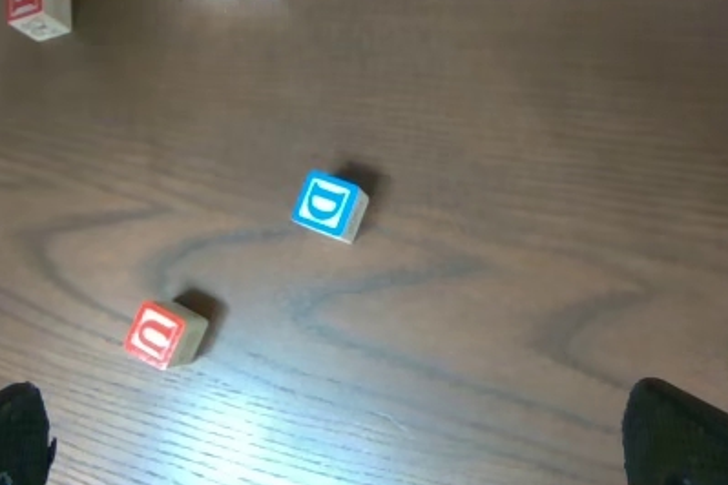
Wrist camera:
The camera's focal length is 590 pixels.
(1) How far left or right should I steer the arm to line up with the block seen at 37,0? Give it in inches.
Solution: Left 7.7 inches.
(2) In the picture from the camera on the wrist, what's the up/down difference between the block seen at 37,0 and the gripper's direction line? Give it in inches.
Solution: Up 1.4 inches.
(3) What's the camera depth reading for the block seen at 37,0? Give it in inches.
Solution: 15.4 inches.
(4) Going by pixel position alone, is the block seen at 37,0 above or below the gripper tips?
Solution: Above.
